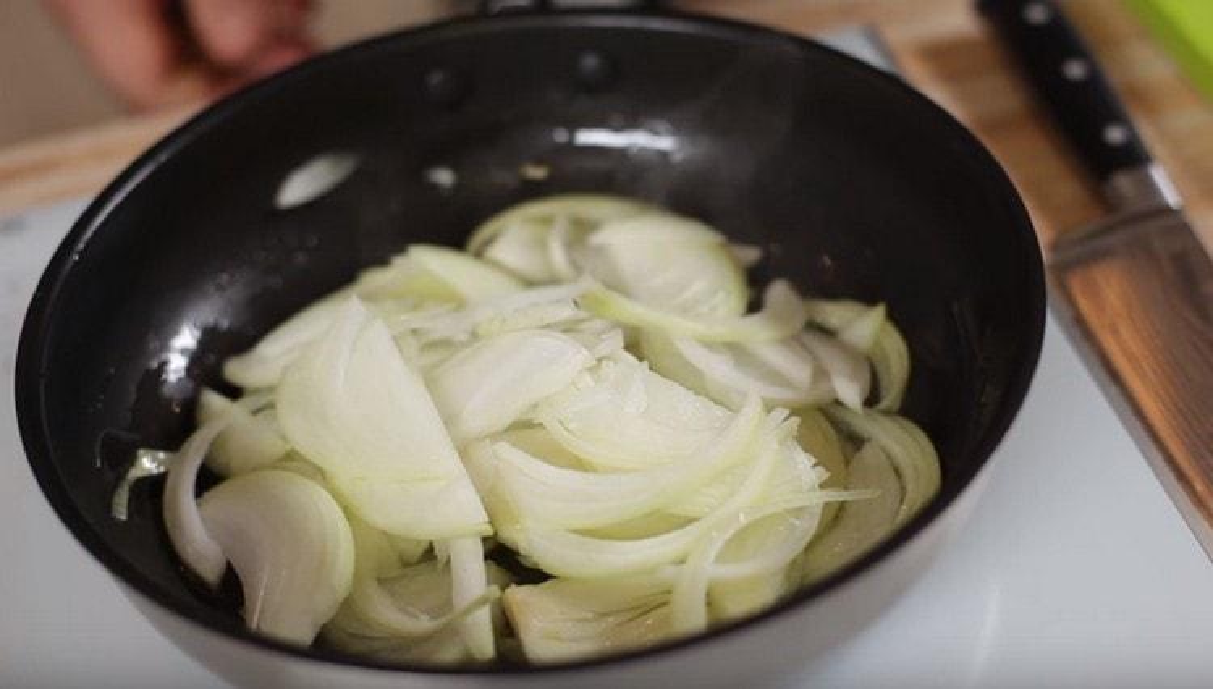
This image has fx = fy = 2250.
Between the non-stick pan interior near 479,160 and point 932,356, how far is it, in cm? Just the number.
15.2
Between point 384,96 and the onion slice near 282,550, how far is it, in cm? Just the number.
16.2
Between point 503,256 and point 1107,274, how far is it, in cm? Just the number.
16.1
Tell me the distance from the camera to the onion slice near 282,550. Report lengths in cm. Just the number.
51.8
camera to point 932,356 distance pls
Report lengths in cm. Just the number.
56.5
What depth would a depth sensor at the camera report for the non-stick pan interior near 479,160, in cm? Just the number.
64.3
Could you estimate how far point 503,256 is from the camera, in cm? Just the number.
61.1
